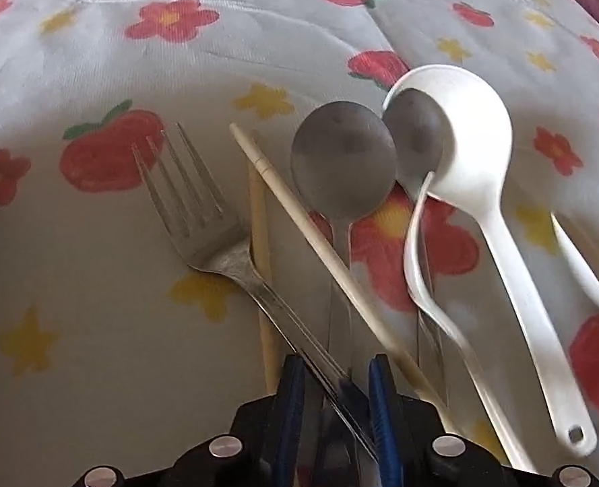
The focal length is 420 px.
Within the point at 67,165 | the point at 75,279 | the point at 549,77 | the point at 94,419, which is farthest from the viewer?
the point at 549,77

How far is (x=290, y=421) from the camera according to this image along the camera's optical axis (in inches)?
3.49

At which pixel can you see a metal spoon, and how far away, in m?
(343, 168), 0.154 m

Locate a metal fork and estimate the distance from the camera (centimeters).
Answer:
[197, 205], 15.6 centimeters

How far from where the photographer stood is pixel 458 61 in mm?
228

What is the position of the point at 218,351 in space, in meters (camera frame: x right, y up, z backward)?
(-0.027, -0.035, -0.131)

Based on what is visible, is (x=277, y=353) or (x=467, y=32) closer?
(x=277, y=353)

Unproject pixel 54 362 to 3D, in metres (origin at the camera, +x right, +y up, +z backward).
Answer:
(-0.086, -0.039, -0.121)

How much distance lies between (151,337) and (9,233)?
0.264ft

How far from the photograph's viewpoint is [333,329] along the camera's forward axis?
0.138 m

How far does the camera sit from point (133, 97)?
183 millimetres

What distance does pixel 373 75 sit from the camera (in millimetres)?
207

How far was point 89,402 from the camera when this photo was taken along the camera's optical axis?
0.117m

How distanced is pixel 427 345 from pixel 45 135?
19.2cm

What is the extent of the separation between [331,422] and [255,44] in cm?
19.2

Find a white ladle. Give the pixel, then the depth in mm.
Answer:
[474,144], 162 mm

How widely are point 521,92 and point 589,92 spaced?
86mm

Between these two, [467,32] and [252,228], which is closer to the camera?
[252,228]

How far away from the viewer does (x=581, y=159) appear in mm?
202

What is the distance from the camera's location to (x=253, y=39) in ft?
0.699
